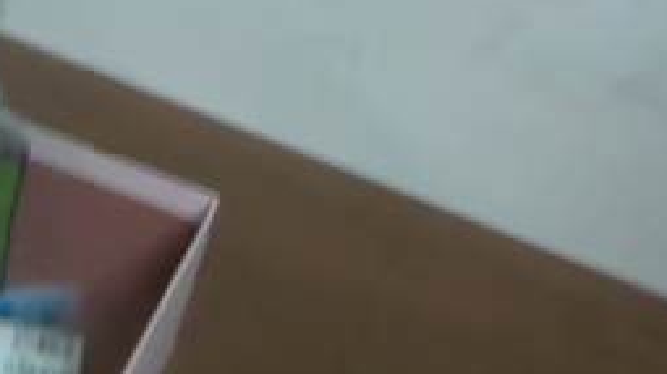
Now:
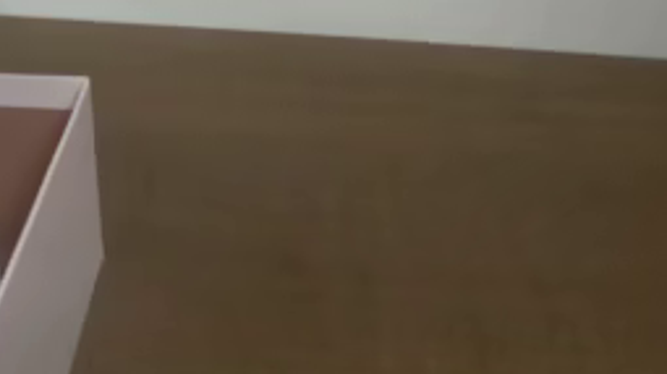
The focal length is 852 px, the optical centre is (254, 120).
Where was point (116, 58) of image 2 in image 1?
[216, 161]
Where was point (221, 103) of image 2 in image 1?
[303, 235]
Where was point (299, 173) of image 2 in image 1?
[361, 330]
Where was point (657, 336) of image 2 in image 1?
out of view
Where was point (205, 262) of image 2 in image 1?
out of view
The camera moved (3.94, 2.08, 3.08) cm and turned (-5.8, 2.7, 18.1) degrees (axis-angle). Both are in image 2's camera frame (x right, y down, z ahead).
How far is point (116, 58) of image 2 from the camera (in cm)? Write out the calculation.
In image 1: (216, 161)
Lens distortion: small
With the camera's turn undone = (216, 161) rotated by (5.8, -2.7, -18.1) degrees = (177, 92)
Parallax in x = 177 - 116 = 61 px
Pixels from centre = 177 - 254 = -77 px
Depth = (focal length · move right - pixels from centre · move ahead) / parallax = (852 · 3.94 - (-77) · 3.08) / 61 = (3356.88 - (-237.16)) / 61 = 3594.04 / 61 = 58.9 cm
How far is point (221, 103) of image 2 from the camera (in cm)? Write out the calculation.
In image 1: (303, 235)
Lens distortion: small
With the camera's turn undone = (303, 235) rotated by (5.8, -2.7, -18.1) degrees = (283, 135)
Parallax in x = 283 - 221 = 62 px
Pixels from centre = 283 - 254 = 29 px
Depth = (focal length · move right - pixels from centre · move ahead) / parallax = (852 · 3.94 - 29 · 3.08) / 62 = (3356.88 - 89.32) / 62 = 3267.56 / 62 = 52.7 cm
